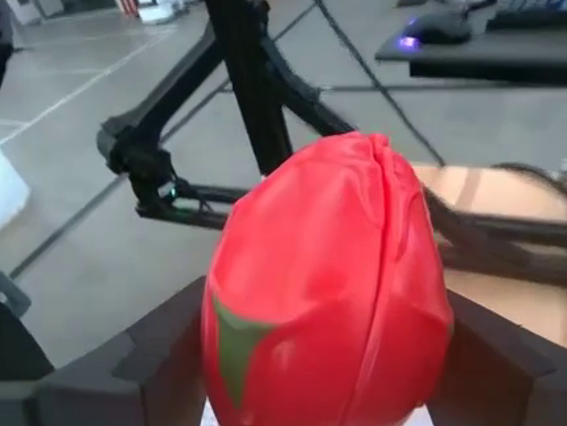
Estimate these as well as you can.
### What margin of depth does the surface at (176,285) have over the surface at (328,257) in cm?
166.0 cm.

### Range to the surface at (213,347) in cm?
7.6 cm.

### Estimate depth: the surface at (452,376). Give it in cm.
8.1 cm.

